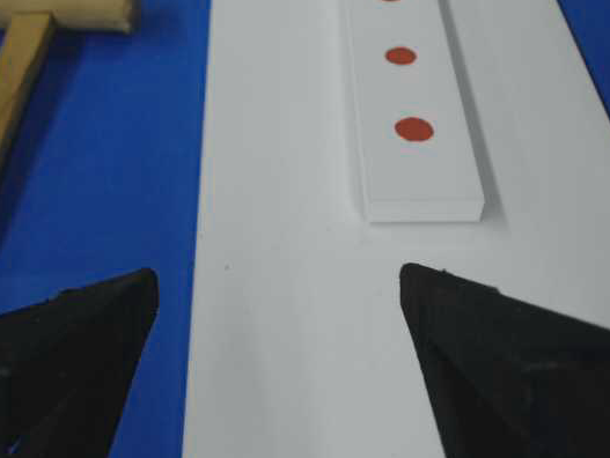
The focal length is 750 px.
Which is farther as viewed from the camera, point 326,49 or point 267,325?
point 326,49

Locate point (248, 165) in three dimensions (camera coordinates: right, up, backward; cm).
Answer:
(-3.0, 3.4, -40.3)

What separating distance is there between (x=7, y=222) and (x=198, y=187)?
0.326 ft

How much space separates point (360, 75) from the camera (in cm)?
42.7

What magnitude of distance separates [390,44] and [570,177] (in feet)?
0.425

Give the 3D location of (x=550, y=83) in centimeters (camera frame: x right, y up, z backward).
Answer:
(14.1, 8.4, -43.9)

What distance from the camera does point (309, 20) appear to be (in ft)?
1.582

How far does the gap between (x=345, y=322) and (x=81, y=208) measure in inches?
5.98

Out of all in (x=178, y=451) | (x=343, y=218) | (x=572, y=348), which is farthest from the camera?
(x=343, y=218)

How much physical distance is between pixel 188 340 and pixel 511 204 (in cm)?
17.4

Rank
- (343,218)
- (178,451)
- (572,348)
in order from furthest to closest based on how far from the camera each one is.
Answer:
(343,218), (178,451), (572,348)

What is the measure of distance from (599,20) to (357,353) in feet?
0.937

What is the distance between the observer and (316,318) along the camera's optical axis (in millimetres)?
339

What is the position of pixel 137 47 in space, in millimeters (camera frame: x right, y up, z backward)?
(-105, 114, -472)

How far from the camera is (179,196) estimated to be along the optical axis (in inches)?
15.39

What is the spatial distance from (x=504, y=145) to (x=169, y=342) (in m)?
0.207

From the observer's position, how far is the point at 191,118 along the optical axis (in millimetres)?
428

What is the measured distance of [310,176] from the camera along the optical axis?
39.6cm

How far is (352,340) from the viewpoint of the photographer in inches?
13.06

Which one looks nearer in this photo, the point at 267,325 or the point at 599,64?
the point at 267,325

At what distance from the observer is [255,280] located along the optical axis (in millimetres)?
354

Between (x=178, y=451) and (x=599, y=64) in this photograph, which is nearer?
(x=178, y=451)

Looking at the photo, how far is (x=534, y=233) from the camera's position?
36.9 centimetres
